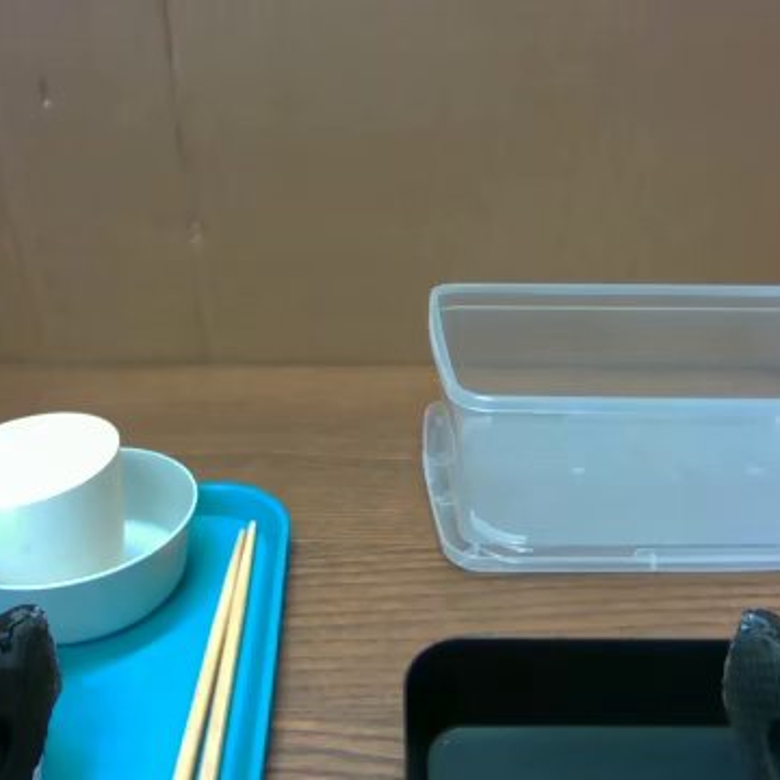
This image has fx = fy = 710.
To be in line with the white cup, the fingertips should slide 16.2 cm left.
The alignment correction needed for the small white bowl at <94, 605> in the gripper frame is 13.6 cm left and 15.3 cm down.
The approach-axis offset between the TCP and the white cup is 19.6 cm.
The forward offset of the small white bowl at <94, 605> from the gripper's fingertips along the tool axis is 17.7 cm.
